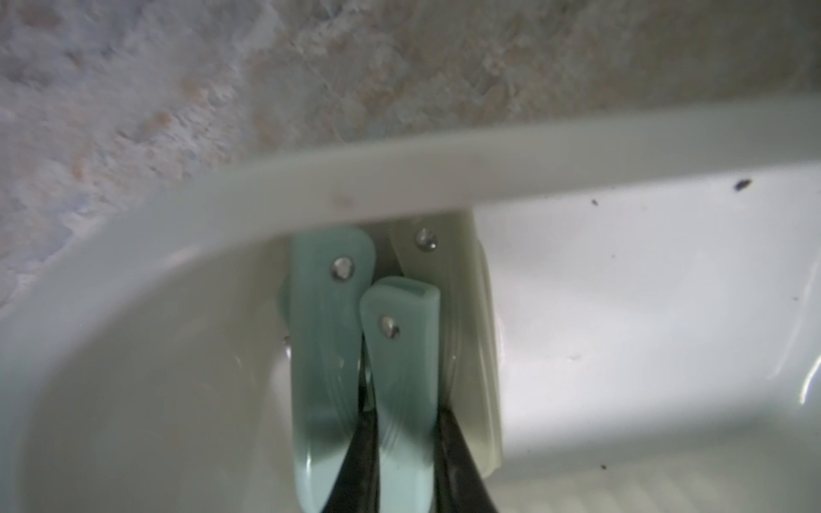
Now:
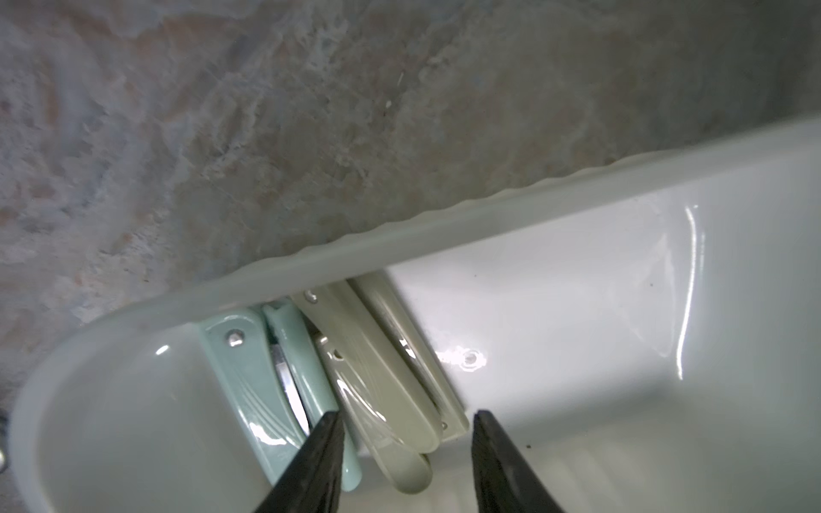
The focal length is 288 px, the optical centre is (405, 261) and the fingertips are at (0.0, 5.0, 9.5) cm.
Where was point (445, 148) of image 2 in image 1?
[623, 78]
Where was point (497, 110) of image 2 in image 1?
[703, 36]
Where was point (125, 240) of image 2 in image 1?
[160, 122]
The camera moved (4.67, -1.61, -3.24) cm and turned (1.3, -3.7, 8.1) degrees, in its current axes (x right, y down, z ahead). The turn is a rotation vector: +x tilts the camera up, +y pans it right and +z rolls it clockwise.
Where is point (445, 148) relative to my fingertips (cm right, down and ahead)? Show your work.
Match in image 1: (623, 78)
Lens distortion: small
With the camera's turn undone = (623, 78) rotated by (-1.3, 3.7, -8.1) degrees = (621, 47)
Parallax in x = 621 - 445 = 176 px
Pixels from centre = 621 - 405 = 216 px
Depth = (focal length * move right - pixels from centre * move ahead) / parallax = (288 * 4.67 - 216 * (-3.24)) / 176 = (1344.96 - (-699.84)) / 176 = 2044.8 / 176 = 11.6 cm
Right of the camera ~ 1.6 cm
Down from the camera ~ -4.3 cm
Offset = (right, down, depth) - fingertips = (1.6, -4.3, 11.6) - (0.0, 5.0, 9.5) = (1.6, -9.3, 2.1) cm
Is that point where the fingertips would close? no
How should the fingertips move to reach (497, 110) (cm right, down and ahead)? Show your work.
Match in image 1: (703, 36)
Lens distortion: small
With the camera's turn undone = (703, 36) rotated by (-1.3, 3.7, -8.1) degrees = (700, -11)
Parallax in x = 700 - 497 = 203 px
Pixels from centre = 700 - 405 = 295 px
Depth = (focal length * move right - pixels from centre * move ahead) / parallax = (288 * 4.67 - 295 * (-3.24)) / 203 = (1344.96 - (-955.8)) / 203 = 2300.76 / 203 = 11.3 cm
Right of the camera ~ 3.6 cm
Down from the camera ~ -5.6 cm
Offset = (right, down, depth) - fingertips = (3.6, -5.6, 11.3) - (0.0, 5.0, 9.5) = (3.6, -10.6, 1.8) cm
Is that point where the fingertips would close? no
